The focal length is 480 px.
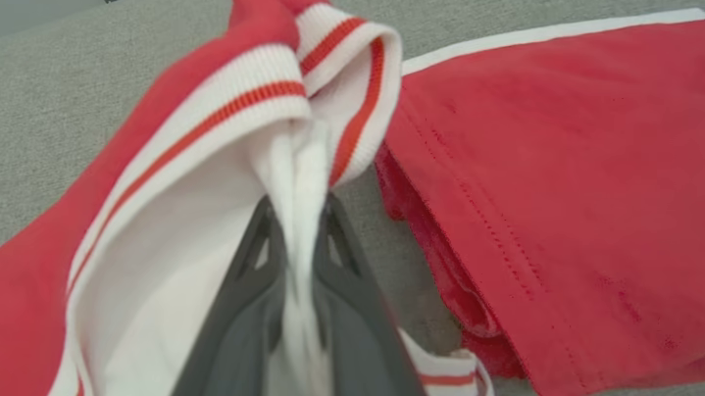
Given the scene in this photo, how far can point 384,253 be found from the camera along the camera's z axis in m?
0.22

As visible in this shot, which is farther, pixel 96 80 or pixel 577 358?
pixel 96 80

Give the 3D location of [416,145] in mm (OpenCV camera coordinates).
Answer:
(23, -19, 184)

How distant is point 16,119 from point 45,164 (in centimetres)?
4.9

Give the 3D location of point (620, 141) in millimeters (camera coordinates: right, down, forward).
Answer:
(92, -20, 181)

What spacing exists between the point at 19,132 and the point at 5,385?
0.16 m

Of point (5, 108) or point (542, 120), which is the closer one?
point (542, 120)

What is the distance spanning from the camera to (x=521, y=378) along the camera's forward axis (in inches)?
7.62

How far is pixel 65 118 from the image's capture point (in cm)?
26.0

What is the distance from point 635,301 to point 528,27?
0.544 feet

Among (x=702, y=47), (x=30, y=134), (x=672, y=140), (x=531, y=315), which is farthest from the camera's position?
(x=30, y=134)

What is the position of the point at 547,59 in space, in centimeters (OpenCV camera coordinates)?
(7.8, -5.6, 20.6)

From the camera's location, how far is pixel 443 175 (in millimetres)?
173

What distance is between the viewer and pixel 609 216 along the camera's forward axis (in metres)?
0.17

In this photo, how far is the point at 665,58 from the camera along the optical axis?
211 millimetres

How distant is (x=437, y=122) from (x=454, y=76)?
0.03 metres

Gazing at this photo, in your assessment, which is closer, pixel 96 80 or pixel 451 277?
pixel 451 277

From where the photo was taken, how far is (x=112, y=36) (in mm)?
296

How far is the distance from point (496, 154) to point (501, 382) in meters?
0.09

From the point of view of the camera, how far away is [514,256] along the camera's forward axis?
0.516 feet

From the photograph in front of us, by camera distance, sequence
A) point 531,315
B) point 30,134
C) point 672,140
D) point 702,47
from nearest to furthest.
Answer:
point 531,315, point 672,140, point 702,47, point 30,134

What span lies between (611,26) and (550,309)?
14.5 cm

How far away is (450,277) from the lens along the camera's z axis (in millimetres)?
164
